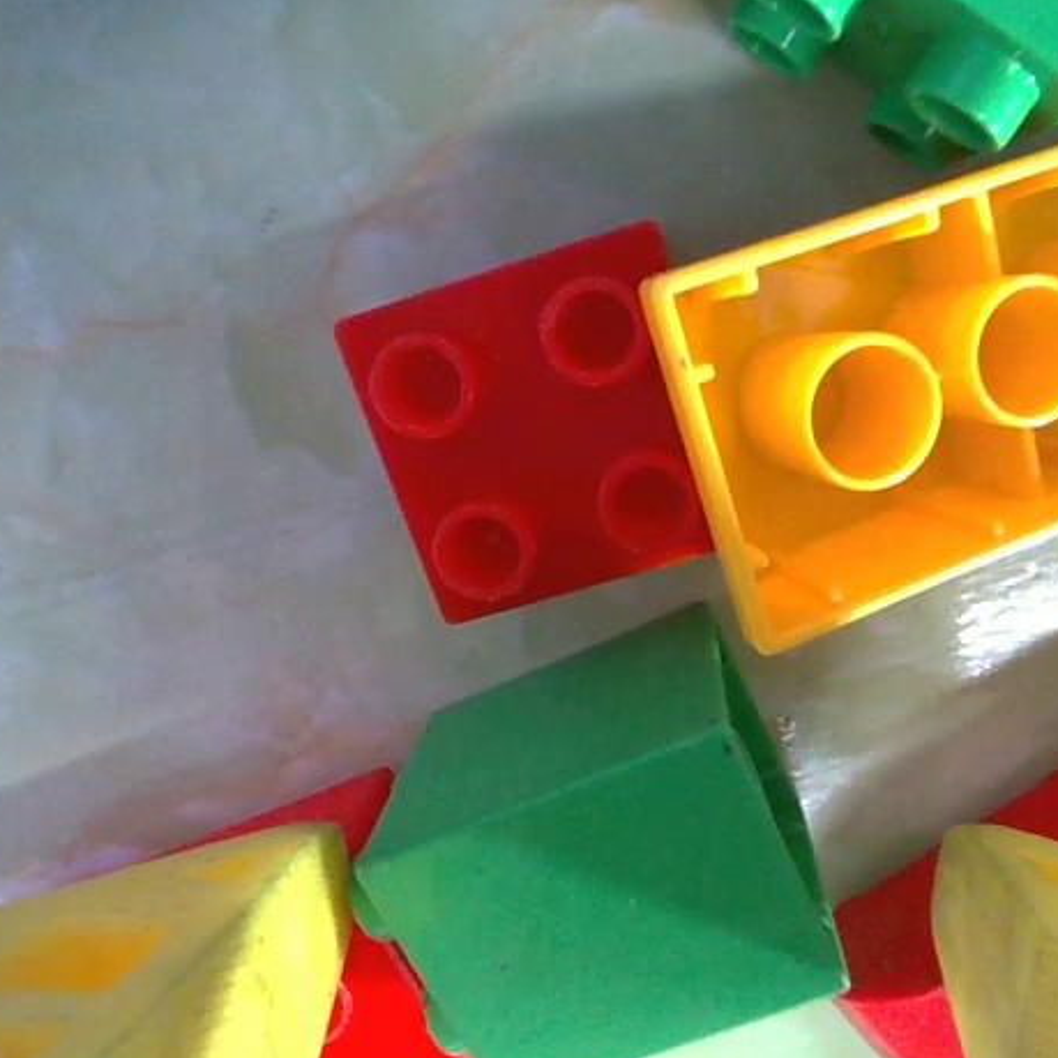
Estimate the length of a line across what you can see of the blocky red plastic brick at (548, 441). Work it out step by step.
Physical size ≈ 3.0 cm
Edge pixels: (494, 271), (593, 583)
Size in the image = √((593 − 494)² + (583 − 271)²) = 327 px
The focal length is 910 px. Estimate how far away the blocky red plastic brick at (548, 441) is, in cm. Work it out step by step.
Distance = focal length × physical size / size in the image = 910 × 3.0 / 327 = 8.3 cm
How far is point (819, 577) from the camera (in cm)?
7.8
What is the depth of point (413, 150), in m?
0.097
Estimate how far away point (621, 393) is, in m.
0.081
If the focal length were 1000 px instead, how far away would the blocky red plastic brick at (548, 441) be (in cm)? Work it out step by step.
Distance = focal length × physical size / size in the image = 1000 × 3.0 / 327 = 9.2 cm
